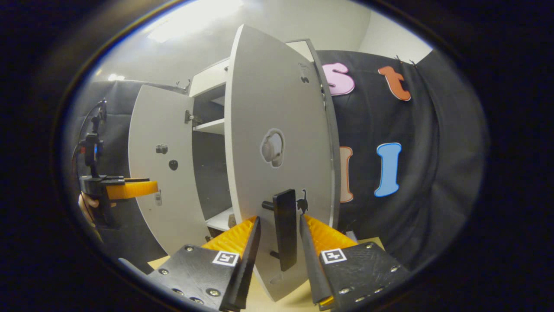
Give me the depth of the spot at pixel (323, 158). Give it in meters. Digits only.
0.290

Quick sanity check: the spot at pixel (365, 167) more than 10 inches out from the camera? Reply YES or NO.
YES

